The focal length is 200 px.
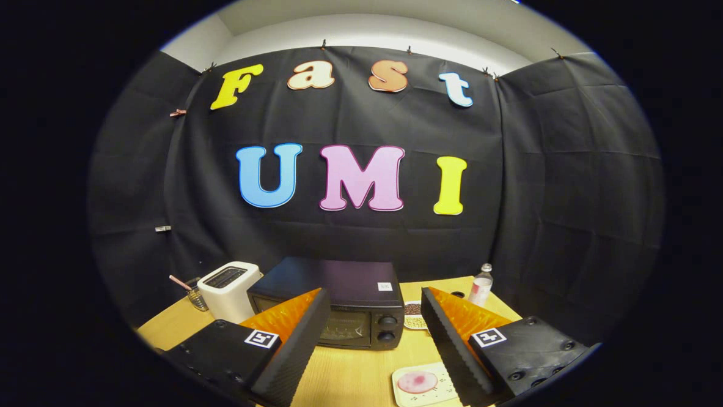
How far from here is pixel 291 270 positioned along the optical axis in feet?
1.523

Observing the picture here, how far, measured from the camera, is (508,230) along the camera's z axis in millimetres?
859

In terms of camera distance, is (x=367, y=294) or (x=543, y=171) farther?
(x=543, y=171)

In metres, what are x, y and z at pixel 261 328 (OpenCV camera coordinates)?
(-0.054, 0.074, 0.075)

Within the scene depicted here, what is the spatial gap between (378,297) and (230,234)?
0.800 m

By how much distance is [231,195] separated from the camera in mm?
802

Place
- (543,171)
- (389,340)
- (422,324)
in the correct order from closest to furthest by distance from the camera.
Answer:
(389,340) < (422,324) < (543,171)

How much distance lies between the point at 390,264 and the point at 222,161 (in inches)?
36.34

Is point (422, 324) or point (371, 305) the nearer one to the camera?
point (371, 305)

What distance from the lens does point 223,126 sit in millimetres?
780

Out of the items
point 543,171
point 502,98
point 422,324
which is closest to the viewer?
point 422,324

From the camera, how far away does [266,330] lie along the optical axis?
75mm

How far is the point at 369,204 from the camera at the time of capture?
33.78 inches

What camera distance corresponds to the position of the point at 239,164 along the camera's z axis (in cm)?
80.0

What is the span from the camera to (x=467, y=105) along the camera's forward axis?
867mm

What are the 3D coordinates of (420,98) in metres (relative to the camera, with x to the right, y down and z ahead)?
(0.285, -0.611, 0.853)

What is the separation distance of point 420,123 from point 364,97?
30.6cm

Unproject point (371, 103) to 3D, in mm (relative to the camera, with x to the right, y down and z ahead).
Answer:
(38, -542, 833)

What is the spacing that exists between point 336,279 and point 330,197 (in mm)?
478

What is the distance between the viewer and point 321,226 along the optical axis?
842 millimetres

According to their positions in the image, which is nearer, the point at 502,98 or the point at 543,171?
the point at 543,171

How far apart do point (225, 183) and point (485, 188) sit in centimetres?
130.8

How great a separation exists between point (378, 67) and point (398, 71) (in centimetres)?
11.0
